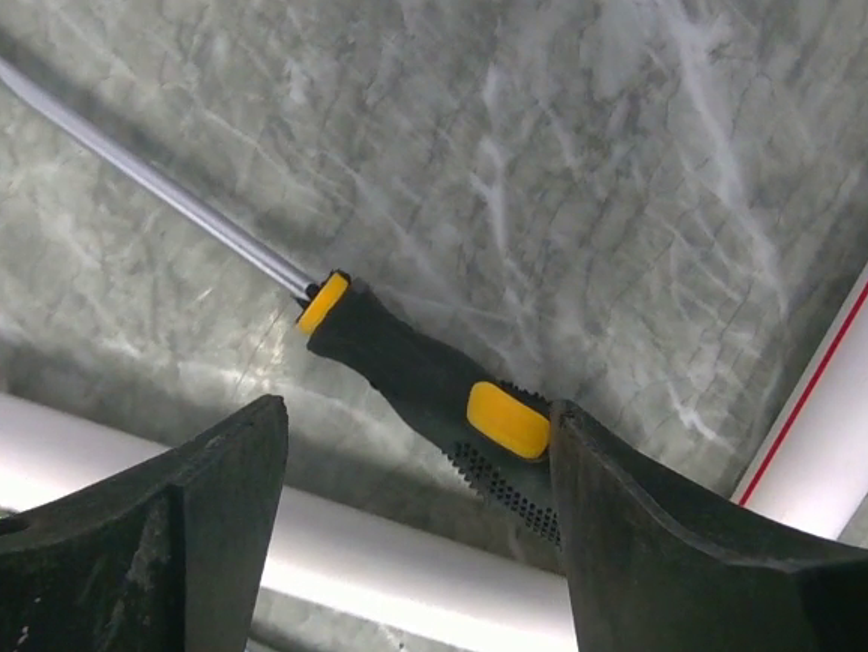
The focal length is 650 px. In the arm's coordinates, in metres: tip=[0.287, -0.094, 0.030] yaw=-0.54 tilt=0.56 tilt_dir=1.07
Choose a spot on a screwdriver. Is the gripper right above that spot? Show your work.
Screwdriver: pixel (422, 370)
Spot straight below the gripper: (416, 400)
Offset right in the image ≈ 0.002 m
Offset up in the image ≈ 0.007 m
Image right, in the arm's axes = (cos(yaw), sin(yaw)) = (cos(-0.54), sin(-0.54)) = (0.858, -0.514)
Image up, in the arm's axes = (-sin(yaw), cos(yaw)) = (0.514, 0.858)
Move = offset right · image right + offset up · image up = 0.002 · (0.858, -0.514) + 0.007 · (0.514, 0.858) = (0.005, 0.005) m
Target = tip + move = (0.287, -0.094) + (0.005, 0.005) = (0.292, -0.089) m
Length of the move = √(0.005² + 0.005²) = 0.007 m
Lined up (within 0.02 m)? 0.007 < 0.02, so yes
